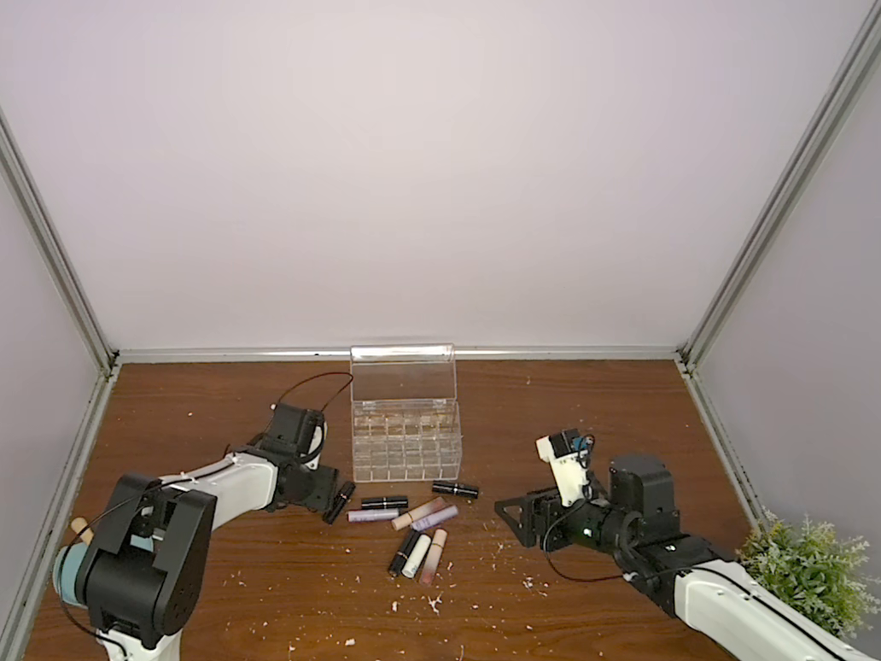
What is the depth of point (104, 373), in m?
1.267
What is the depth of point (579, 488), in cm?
76.9
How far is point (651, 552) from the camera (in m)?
0.630
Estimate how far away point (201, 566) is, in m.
0.567
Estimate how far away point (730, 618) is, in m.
0.546
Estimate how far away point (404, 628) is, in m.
0.887
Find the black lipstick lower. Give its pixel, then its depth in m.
(410, 536), 0.971 m
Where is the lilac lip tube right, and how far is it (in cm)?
(445, 514), 99.4 cm
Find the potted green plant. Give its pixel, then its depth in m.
(819, 569), 0.747 m
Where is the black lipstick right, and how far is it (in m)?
(440, 485), 1.035 m
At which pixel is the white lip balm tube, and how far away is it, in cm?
(419, 547), 95.4 cm
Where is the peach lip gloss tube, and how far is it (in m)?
(402, 521), 0.985 m
